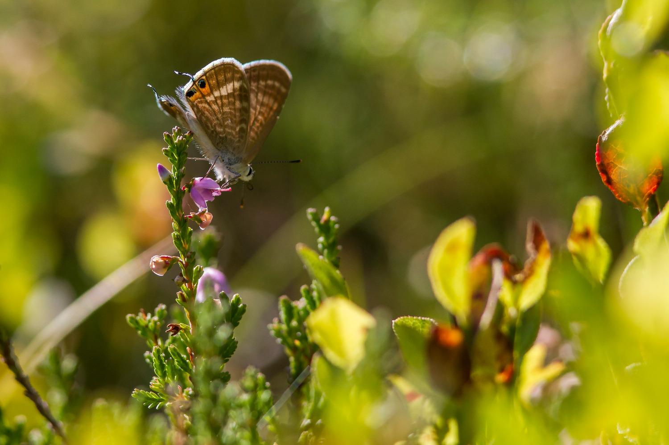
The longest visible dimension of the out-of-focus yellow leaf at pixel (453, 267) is 0.6 inches.
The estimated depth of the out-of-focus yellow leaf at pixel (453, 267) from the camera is 4.9 inches.
